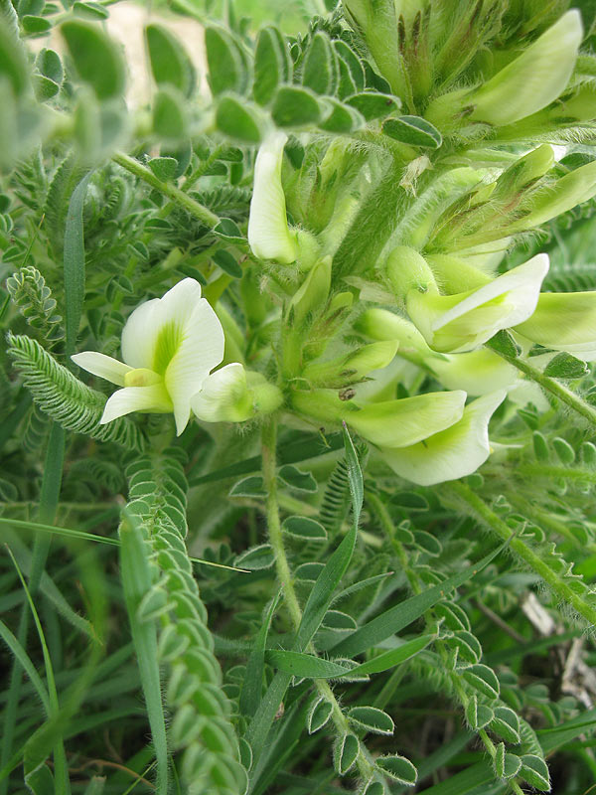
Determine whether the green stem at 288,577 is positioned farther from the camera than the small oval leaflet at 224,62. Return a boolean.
true
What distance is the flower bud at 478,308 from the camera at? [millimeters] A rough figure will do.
Somewhere near 145 millimetres.
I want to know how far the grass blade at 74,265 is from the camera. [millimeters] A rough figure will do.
I'd say 161 millimetres.
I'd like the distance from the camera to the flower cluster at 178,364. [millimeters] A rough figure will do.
The depth is 152 millimetres.
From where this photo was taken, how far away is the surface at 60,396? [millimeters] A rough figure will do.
Looks like 150 millimetres.
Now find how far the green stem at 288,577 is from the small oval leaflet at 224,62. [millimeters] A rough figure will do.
75 millimetres or so.
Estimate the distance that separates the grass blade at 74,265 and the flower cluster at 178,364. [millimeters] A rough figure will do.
Roughly 24 millimetres.
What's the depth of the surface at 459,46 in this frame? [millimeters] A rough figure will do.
I'd say 144 millimetres.
